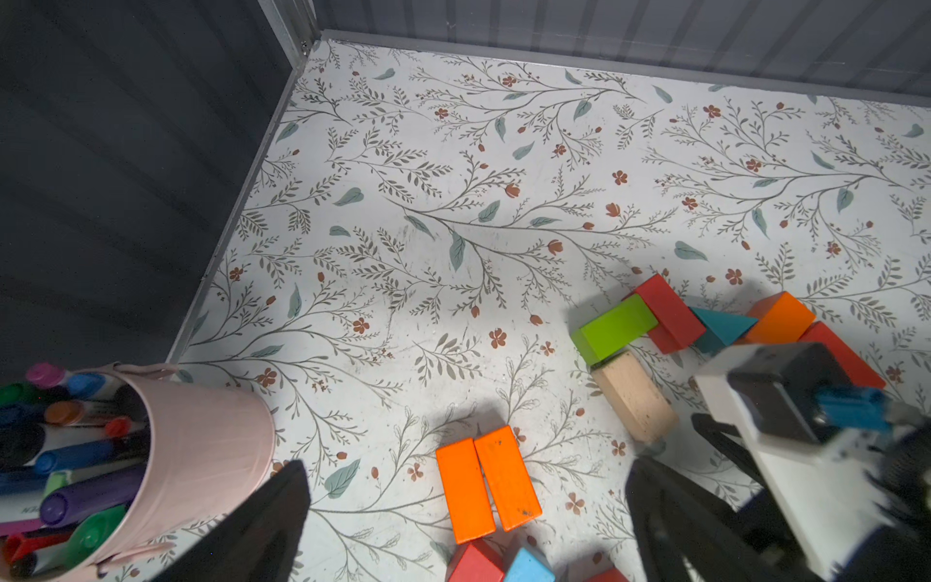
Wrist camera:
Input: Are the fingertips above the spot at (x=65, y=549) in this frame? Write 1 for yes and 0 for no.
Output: 1.
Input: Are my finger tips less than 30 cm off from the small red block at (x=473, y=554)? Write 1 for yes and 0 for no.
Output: 1
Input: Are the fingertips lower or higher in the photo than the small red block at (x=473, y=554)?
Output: In the photo, the fingertips appear higher than the small red block at (x=473, y=554).
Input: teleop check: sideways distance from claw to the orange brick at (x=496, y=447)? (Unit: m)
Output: About 0.023 m right, I think.
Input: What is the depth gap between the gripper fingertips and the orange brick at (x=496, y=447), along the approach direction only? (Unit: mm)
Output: 105 mm in the pointing direction.
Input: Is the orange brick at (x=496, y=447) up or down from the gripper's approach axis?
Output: It's down.
